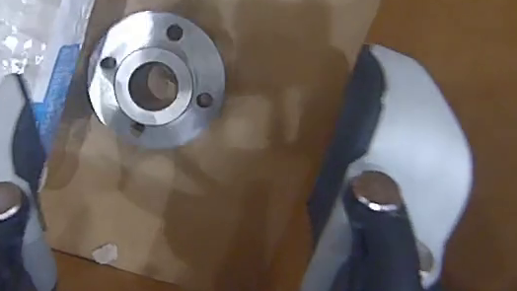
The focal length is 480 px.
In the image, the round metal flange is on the left.
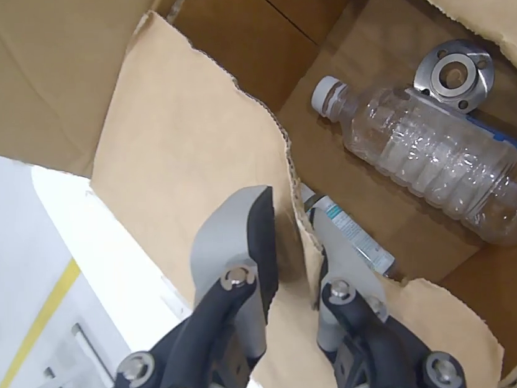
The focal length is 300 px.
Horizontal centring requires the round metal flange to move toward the left.
